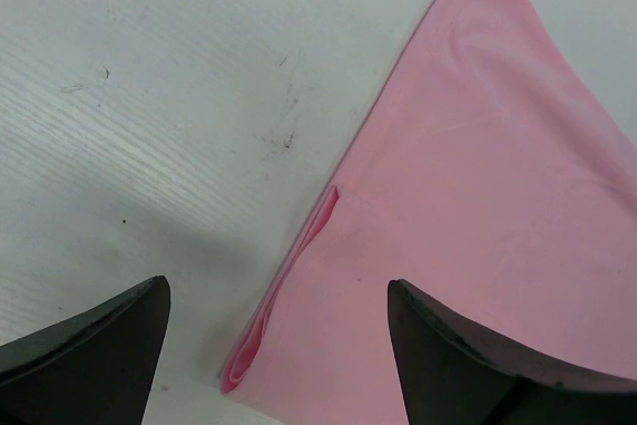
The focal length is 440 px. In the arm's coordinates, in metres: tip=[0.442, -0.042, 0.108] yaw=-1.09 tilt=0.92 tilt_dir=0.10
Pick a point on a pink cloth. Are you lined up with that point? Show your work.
Pink cloth: at (488, 186)
Spot straight below the gripper: (210, 259)
Offset right in the image ≈ 0.198 m
Offset up in the image ≈ 0.044 m
Image right, in the arm's axes = (cos(yaw), sin(yaw)) = (cos(-1.09), sin(-1.09)) = (0.462, -0.887)
Image up, in the arm's axes = (-sin(yaw), cos(yaw)) = (0.887, 0.462)
Move = offset right × image right + offset up × image up = 0.198 × (0.462, -0.887) + 0.044 × (0.887, 0.462) = (0.131, -0.155) m
Goal = tip + move = (0.442, -0.042) + (0.131, -0.155) = (0.573, -0.197) m
Length of the move = √(0.131² + (-0.155)²) = 0.203 m
Lined up (within 0.02 m)? 0.203 ≥ 0.02, so no
